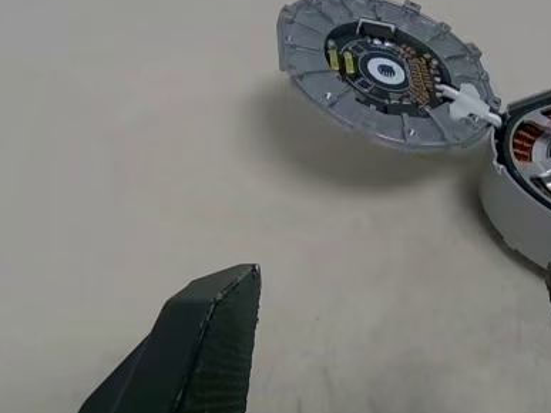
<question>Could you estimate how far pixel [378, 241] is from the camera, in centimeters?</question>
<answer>19.6 cm.</answer>
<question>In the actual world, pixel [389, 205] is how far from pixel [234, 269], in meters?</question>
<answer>0.119 m.</answer>
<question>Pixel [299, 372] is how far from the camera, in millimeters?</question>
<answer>159 mm.</answer>
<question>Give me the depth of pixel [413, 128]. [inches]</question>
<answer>7.7 in.</answer>
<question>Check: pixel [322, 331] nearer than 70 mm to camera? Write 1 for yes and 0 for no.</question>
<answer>0</answer>
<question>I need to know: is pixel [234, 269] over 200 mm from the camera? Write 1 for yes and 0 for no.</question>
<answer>0</answer>
